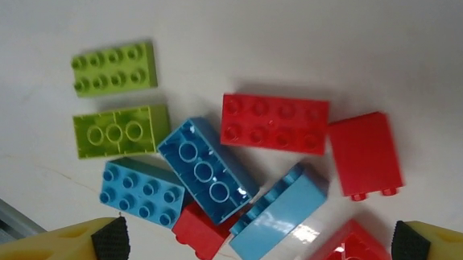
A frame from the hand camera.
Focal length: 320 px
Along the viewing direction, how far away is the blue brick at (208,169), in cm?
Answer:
The blue brick at (208,169) sits about 20.3 cm away.
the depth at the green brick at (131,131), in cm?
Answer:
Approximately 21.5 cm.
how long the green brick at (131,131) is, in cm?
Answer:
Maybe 6.9 cm.
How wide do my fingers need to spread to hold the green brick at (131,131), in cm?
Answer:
About 3.1 cm.
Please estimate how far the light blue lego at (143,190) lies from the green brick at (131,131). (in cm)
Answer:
4.1 cm
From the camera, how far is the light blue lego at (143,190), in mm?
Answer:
211 mm, roughly.
